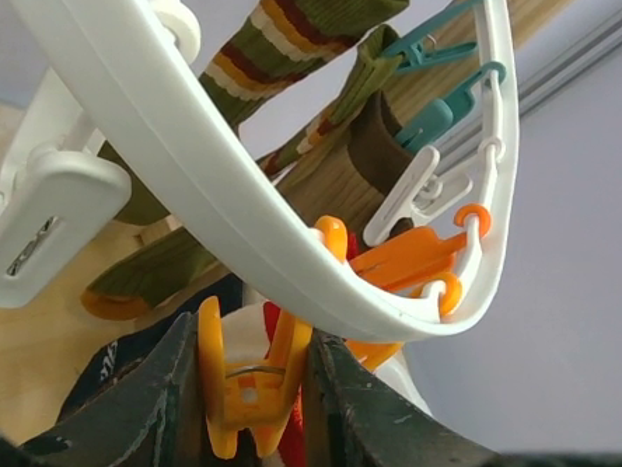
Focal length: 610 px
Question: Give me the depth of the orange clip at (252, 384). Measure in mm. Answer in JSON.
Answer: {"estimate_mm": 132}

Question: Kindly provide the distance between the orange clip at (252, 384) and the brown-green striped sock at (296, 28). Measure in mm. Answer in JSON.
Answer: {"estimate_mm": 271}

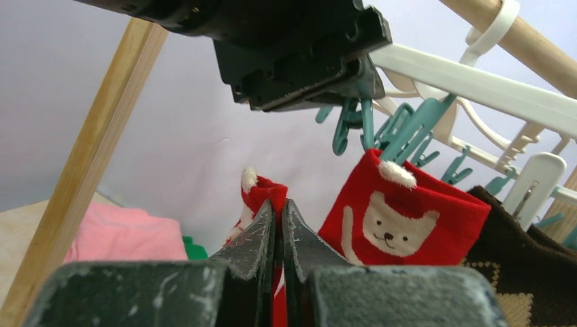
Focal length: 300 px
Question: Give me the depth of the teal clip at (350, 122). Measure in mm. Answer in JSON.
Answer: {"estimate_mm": 188}

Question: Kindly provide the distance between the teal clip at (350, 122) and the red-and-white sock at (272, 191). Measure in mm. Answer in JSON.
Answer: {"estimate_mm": 77}

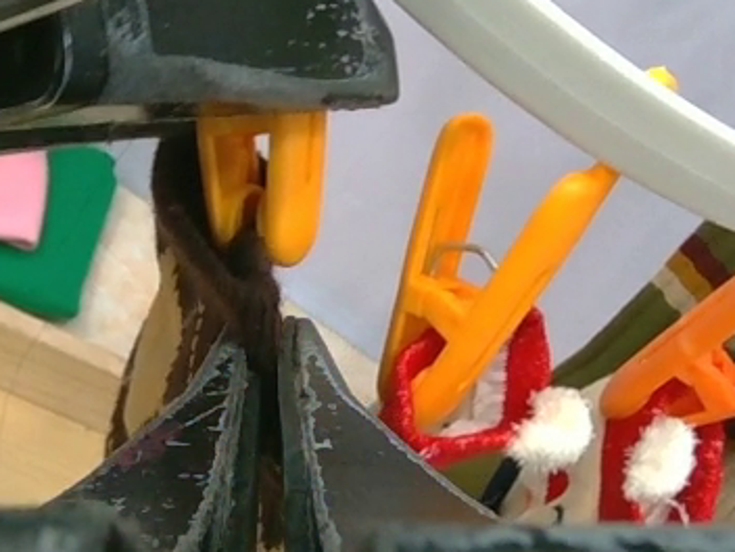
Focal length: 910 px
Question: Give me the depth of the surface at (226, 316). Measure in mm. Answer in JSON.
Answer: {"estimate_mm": 141}

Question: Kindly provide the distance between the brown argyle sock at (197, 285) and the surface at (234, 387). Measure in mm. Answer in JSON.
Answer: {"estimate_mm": 41}

